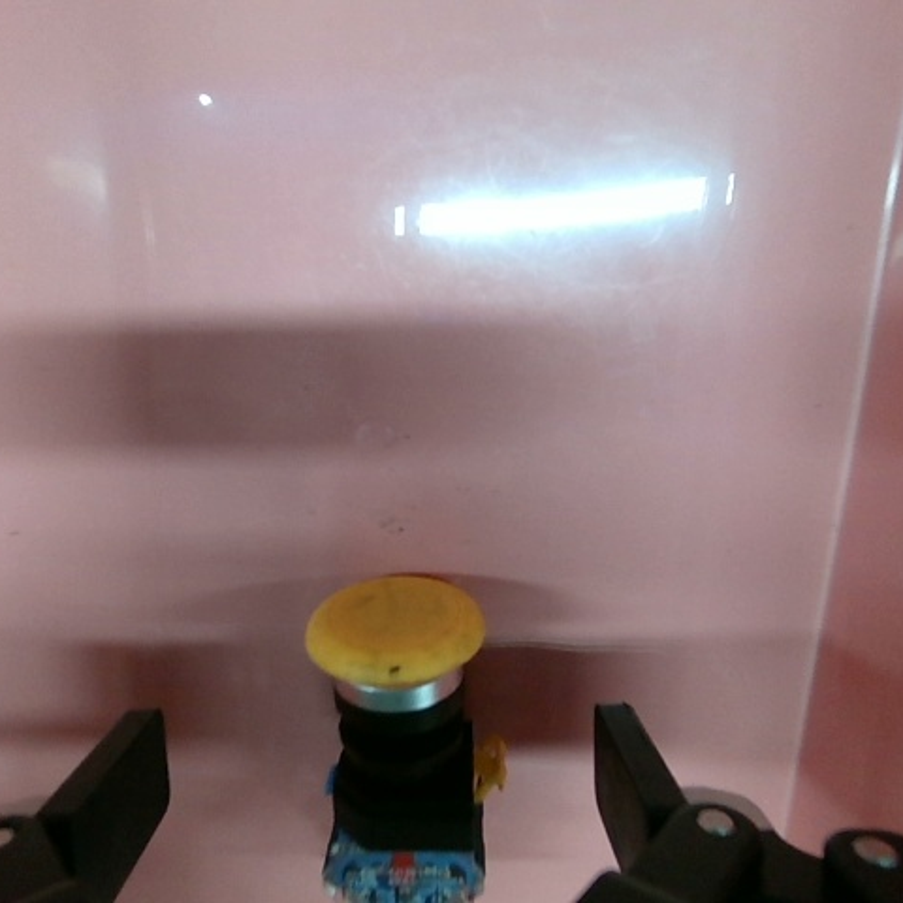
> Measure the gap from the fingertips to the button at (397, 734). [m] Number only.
0.011
